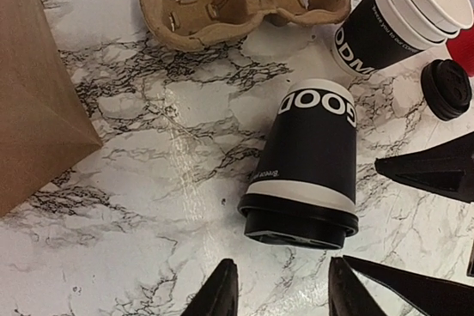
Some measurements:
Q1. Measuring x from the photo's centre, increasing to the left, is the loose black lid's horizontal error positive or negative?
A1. negative

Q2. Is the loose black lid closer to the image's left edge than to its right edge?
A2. no

